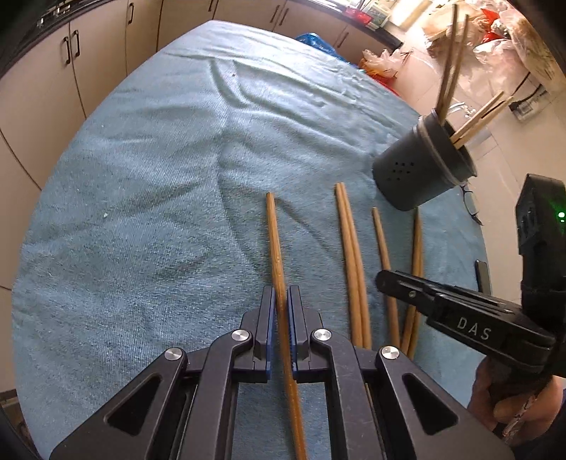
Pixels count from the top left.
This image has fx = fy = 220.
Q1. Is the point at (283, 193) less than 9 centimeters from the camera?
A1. No

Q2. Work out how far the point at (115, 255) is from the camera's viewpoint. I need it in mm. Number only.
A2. 103

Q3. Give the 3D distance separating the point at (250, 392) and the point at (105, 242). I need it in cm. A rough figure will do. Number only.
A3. 13

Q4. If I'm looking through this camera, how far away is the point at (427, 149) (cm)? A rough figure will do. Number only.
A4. 15

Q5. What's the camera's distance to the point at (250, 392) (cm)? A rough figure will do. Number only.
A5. 11

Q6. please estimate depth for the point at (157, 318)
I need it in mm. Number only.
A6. 102

